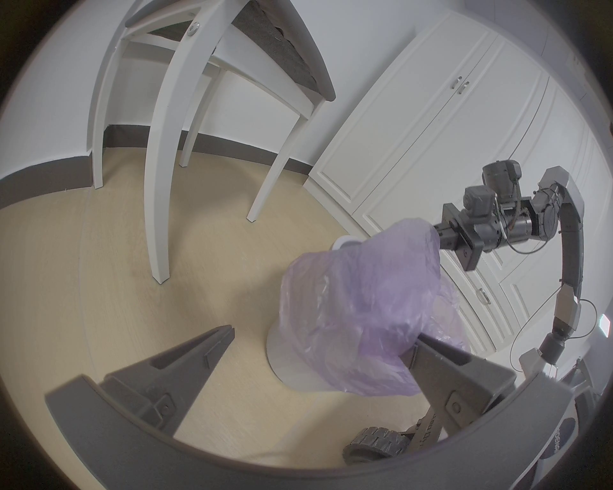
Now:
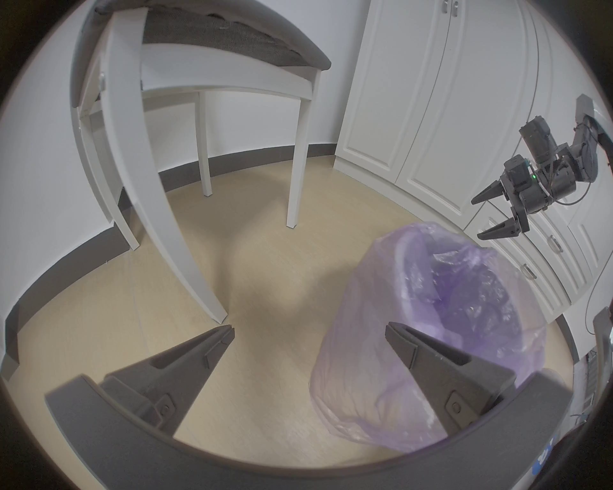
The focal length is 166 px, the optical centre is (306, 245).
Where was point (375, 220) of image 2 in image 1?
[325, 240]
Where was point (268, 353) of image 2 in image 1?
[200, 324]
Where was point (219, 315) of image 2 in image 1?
[162, 276]
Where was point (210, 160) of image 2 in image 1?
[198, 135]
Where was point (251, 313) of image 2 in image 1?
[192, 283]
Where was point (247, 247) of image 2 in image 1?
[205, 224]
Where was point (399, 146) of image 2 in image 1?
[365, 185]
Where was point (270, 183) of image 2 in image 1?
[243, 177]
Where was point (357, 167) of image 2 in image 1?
[324, 192]
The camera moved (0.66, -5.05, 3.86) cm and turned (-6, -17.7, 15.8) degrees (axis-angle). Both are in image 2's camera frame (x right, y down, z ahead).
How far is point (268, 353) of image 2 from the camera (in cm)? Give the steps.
Same point in image 1: (200, 324)
Lens distortion: too large to triangulate
Estimated depth ≈ 27.0 cm
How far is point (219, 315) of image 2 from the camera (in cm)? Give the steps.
Same point in image 1: (162, 276)
Lens distortion: too large to triangulate
Estimated depth ≈ 27.1 cm
